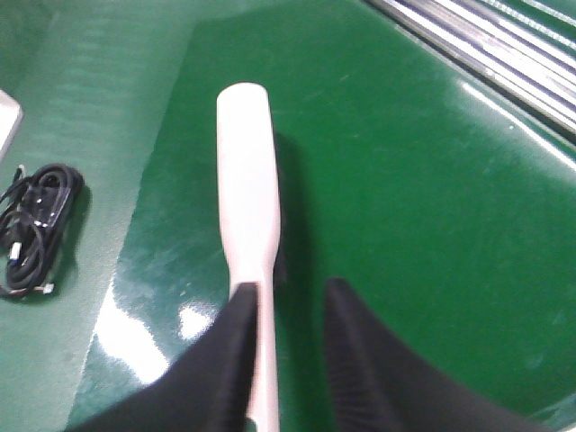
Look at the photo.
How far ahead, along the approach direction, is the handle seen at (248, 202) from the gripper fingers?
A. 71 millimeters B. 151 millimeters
B
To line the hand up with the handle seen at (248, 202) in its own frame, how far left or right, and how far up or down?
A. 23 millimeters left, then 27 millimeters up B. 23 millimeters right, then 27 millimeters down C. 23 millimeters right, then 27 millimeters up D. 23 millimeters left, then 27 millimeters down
D
